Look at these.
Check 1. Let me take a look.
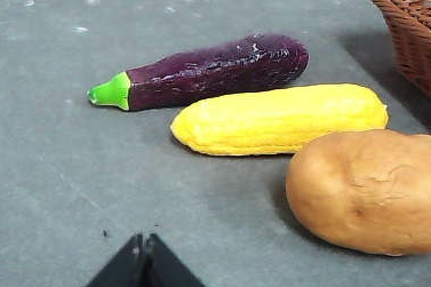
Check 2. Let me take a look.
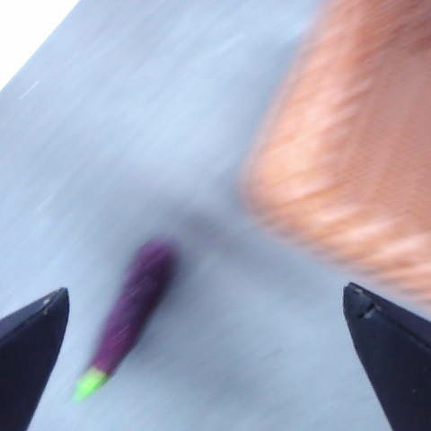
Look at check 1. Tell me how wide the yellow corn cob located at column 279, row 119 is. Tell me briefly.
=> roughly 0.042 meters
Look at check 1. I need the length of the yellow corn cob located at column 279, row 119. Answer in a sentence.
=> It measures roughly 0.135 meters.
